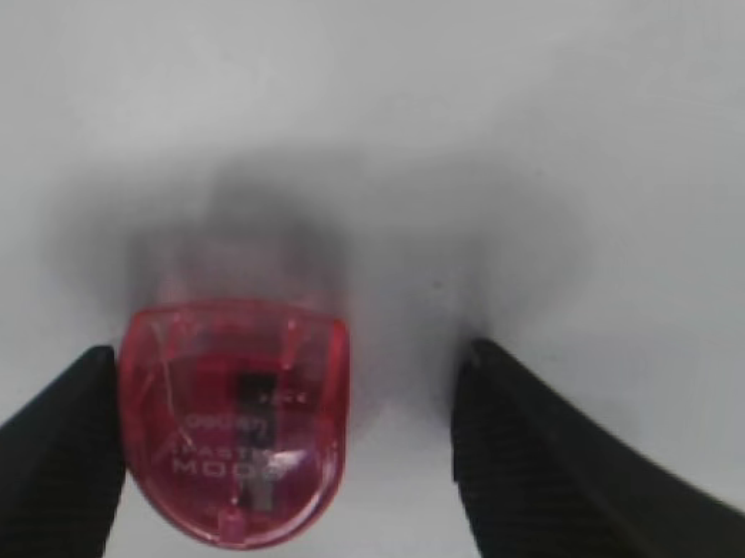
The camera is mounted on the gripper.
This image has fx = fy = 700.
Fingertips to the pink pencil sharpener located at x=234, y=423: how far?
~0.017 m
